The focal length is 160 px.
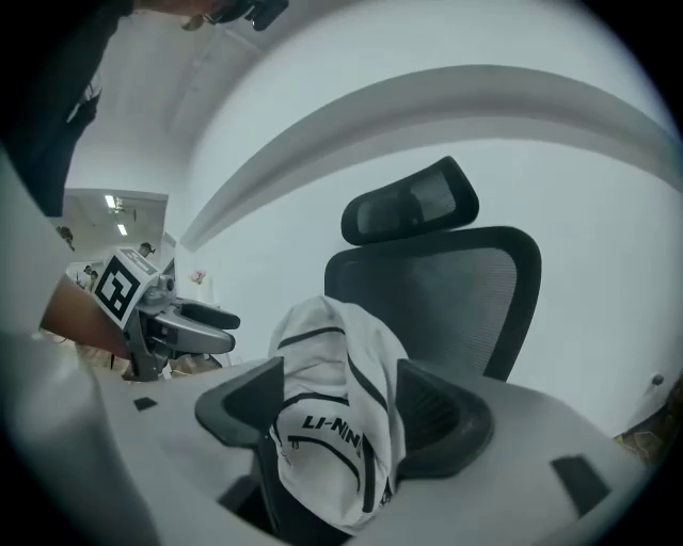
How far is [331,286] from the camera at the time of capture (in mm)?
526

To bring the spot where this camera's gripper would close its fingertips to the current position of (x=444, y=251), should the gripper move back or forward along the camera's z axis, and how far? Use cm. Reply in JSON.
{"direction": "forward", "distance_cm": 18.5}

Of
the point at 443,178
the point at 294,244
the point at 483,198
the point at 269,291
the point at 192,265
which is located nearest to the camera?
the point at 443,178

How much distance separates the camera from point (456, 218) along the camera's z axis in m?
0.263

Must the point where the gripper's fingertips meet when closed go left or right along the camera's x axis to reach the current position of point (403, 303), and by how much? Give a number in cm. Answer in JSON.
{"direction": "right", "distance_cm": 15.3}

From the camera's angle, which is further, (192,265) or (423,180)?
(192,265)

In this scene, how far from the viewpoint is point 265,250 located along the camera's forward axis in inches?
30.28

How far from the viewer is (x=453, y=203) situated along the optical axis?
0.850 feet

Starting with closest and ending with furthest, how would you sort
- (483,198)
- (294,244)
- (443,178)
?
(443,178)
(483,198)
(294,244)

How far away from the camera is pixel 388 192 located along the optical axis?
1.344 ft

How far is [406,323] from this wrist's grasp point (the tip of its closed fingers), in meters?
0.294

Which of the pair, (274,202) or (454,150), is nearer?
(454,150)

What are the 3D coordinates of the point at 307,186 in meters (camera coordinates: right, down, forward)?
(-0.139, -0.360, 0.611)

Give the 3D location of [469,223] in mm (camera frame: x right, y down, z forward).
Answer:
(236, -92, 246)

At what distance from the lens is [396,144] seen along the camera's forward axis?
424 mm

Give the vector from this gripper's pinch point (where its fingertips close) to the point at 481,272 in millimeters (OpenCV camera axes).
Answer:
(249, -54, 121)

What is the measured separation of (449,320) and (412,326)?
0.086 metres

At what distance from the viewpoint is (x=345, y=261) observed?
49.6cm

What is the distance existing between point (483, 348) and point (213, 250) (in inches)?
66.67

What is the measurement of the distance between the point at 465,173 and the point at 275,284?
0.836 meters

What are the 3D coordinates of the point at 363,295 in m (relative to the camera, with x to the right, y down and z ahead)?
(0.061, 0.064, 0.447)

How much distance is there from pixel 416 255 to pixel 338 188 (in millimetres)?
376

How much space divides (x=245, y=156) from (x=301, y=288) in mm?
653

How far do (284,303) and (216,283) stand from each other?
3.050 feet

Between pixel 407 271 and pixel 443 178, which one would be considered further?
pixel 407 271

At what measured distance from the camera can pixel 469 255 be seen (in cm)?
24.8

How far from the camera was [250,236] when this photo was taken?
2.766ft
